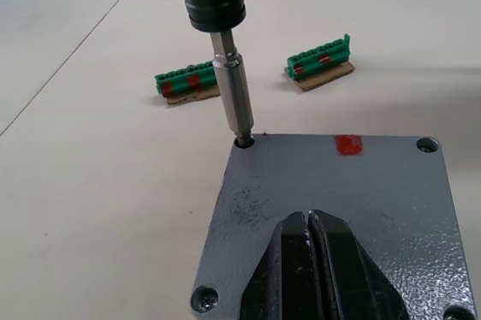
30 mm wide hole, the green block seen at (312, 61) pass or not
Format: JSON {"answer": true}
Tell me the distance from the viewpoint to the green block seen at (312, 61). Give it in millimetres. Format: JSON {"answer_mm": 232}
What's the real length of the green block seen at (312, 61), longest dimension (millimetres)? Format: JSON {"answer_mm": 46}
